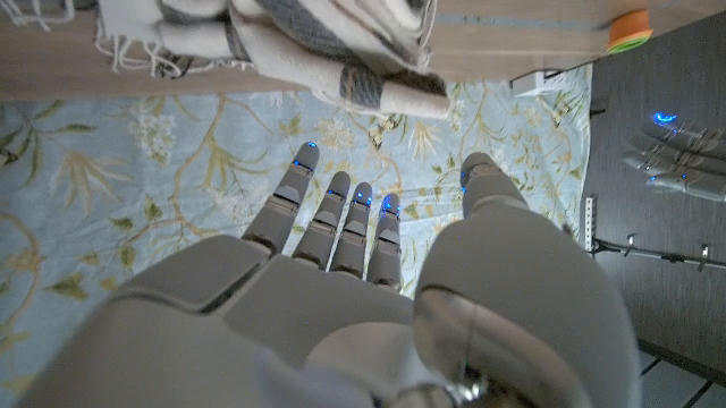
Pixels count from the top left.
**Question:** I'd like the distance from the camera to the surface at (175, 179).
**Answer:** Depth: 475mm.

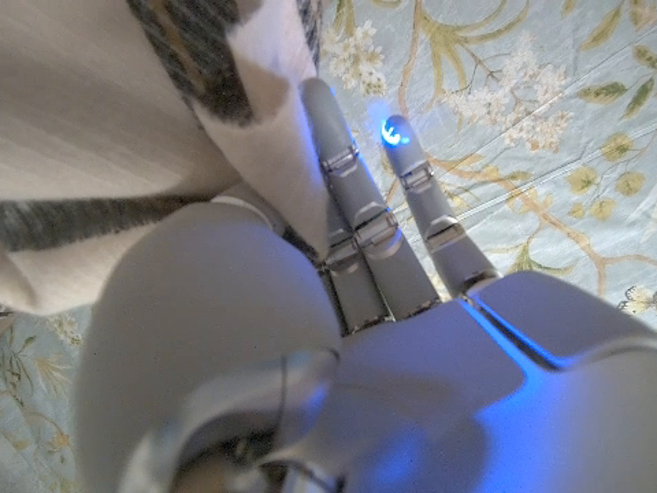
**Question:** I'd like the distance from the camera to the surface at (575, 254).
**Answer:** Depth: 387mm.

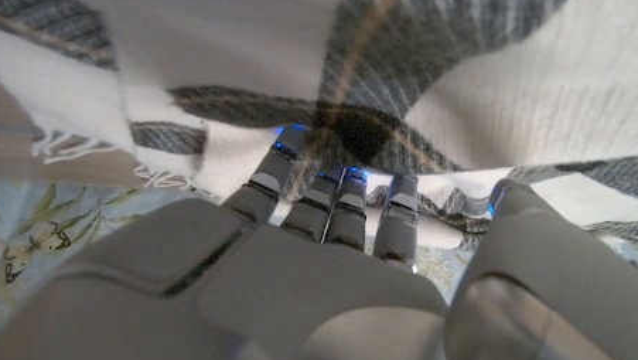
**Question:** I'd like the distance from the camera to the surface at (106, 170).
**Answer:** Depth: 397mm.

